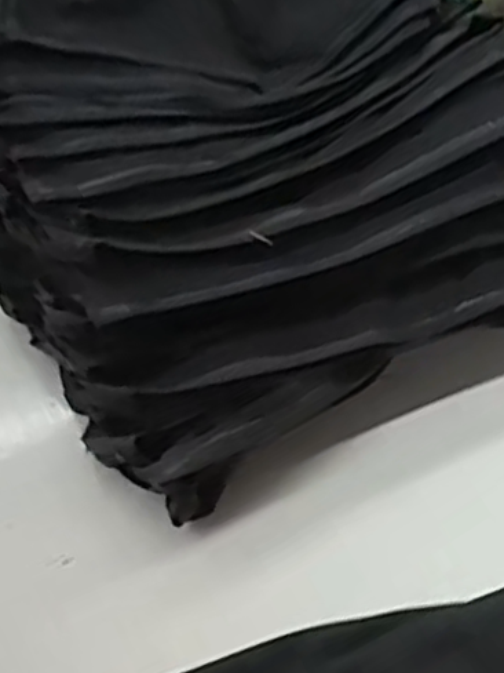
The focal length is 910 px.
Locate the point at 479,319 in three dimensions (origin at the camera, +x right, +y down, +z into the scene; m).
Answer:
(0.106, -0.008, 0.411)

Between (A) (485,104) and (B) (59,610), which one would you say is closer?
(B) (59,610)

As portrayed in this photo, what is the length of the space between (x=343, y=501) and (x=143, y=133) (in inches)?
7.89

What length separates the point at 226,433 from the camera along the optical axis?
36.9 centimetres

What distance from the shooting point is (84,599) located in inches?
14.61

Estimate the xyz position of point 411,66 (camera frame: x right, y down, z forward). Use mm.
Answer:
(79, -131, 449)

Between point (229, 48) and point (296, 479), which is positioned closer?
point (296, 479)

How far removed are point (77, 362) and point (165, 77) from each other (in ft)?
0.526

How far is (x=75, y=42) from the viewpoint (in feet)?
1.612

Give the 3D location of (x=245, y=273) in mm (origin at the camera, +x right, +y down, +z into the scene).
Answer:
(-1, -26, 397)

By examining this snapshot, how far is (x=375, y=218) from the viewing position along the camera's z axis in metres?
0.410

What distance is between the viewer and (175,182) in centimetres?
42.9

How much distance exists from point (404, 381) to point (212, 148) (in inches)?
5.64

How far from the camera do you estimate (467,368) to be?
424 millimetres

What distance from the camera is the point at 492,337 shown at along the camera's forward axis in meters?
0.431

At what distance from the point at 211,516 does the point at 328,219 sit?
140 mm

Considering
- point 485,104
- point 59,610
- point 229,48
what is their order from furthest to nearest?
1. point 229,48
2. point 485,104
3. point 59,610

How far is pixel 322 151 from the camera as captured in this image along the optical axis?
1.424 feet

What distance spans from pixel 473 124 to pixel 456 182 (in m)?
0.032

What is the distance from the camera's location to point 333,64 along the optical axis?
1.542 ft

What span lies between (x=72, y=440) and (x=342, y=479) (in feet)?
0.406

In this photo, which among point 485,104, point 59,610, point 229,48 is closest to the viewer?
point 59,610
